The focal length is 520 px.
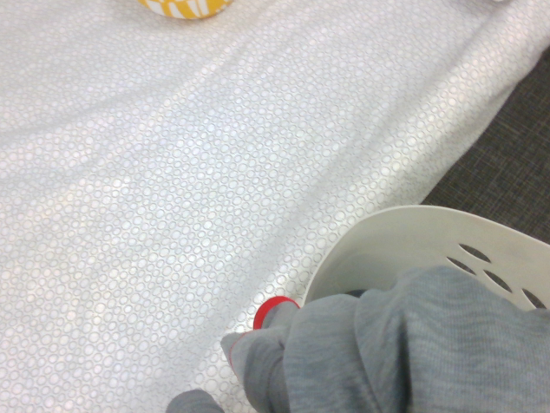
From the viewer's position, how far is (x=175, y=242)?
370 millimetres

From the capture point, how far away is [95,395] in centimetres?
34.0

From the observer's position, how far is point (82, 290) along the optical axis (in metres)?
0.36

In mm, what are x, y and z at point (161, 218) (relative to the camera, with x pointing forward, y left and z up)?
(376, 81, -8)

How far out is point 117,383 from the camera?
34.2 centimetres

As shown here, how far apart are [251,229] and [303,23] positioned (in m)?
0.18

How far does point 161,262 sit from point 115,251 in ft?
0.11

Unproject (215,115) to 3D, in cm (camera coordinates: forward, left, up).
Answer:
(40.3, 4.6, 7.0)

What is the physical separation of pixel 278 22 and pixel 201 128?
11.3 centimetres

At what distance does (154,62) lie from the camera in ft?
1.40

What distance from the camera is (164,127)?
40.3cm

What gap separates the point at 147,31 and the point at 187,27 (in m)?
0.03

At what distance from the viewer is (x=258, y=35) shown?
0.43 meters

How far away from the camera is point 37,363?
0.35m

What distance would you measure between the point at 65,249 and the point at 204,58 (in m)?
0.18

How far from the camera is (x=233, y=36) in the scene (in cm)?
42.8

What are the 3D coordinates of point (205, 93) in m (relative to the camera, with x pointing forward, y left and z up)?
(0.411, 0.055, 0.089)
